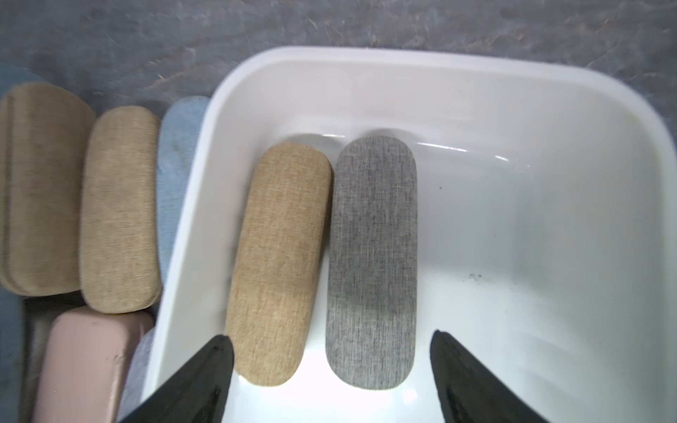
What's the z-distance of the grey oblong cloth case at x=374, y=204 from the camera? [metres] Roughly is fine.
0.16
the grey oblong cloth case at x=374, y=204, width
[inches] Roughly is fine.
2
